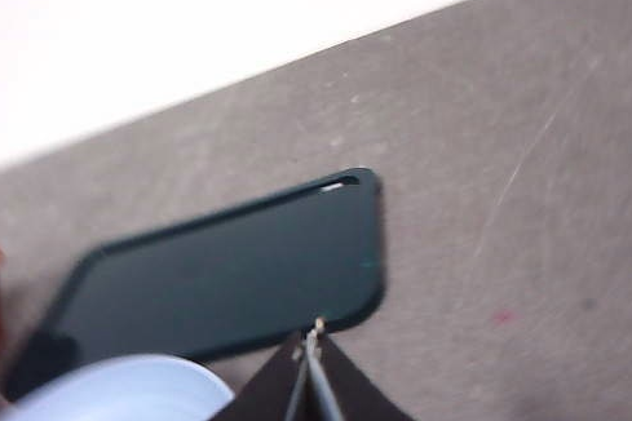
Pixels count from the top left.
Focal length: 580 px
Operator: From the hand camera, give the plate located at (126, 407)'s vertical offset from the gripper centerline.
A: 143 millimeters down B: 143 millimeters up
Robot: A
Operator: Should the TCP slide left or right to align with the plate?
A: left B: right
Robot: A
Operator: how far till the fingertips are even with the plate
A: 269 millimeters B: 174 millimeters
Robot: B
